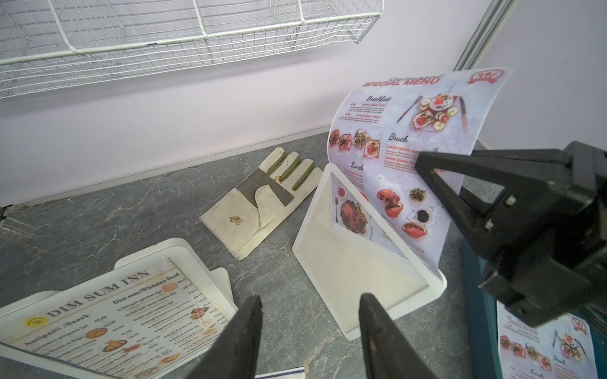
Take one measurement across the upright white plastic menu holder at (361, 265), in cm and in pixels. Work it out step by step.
True span ≈ 17.7 cm
Opposite edges: (304, 219), (410, 312)
Span in pixels = sqrt((410 - 304)^2 + (312 - 219)^2) = 141 px
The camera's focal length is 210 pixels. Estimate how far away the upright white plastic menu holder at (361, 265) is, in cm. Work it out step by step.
Distance from the camera = focal length * true span / span in pixels = 210 * 17.7 / 141 = 26.4 cm
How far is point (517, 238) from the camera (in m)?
0.126
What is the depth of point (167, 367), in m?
0.303
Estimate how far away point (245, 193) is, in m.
0.474
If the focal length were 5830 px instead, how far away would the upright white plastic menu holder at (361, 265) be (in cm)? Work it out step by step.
Distance from the camera = focal length * true span / span in pixels = 5830 * 17.7 / 141 = 731.9 cm
